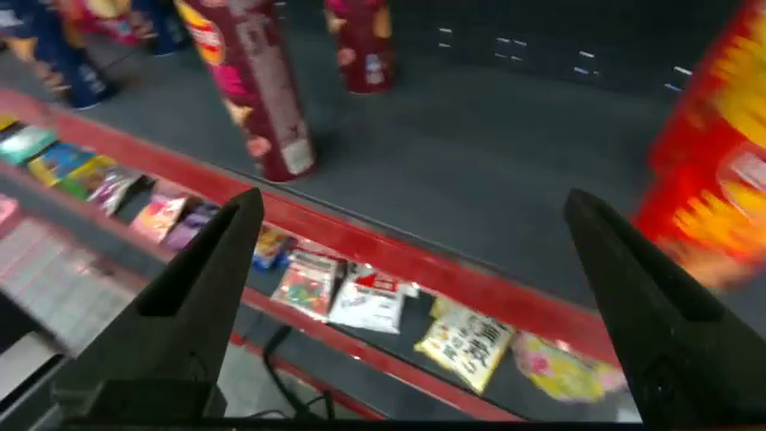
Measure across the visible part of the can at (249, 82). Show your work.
Real span: about 6.0 cm
Edges: (223, 95), (288, 63)
Apparent span = sqrt((288 - 223)^2 + (95 - 63)^2) = 72 px
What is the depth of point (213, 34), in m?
0.282
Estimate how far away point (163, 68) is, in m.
0.596
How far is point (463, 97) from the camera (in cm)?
47.4
